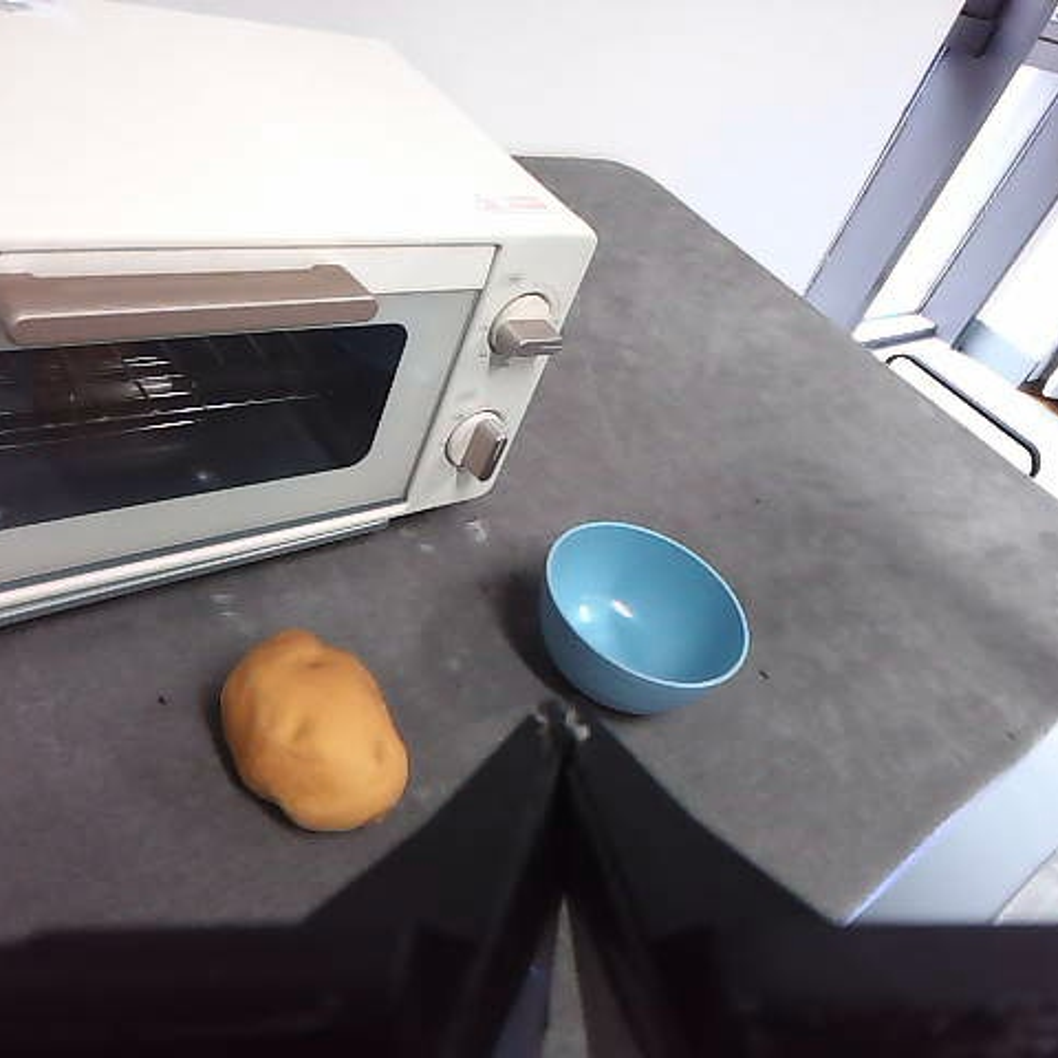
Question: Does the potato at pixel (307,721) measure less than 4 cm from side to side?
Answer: no

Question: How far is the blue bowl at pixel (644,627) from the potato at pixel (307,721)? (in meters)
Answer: 0.239

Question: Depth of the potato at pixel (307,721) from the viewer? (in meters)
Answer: 0.406

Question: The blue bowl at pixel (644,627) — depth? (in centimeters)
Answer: 58.9

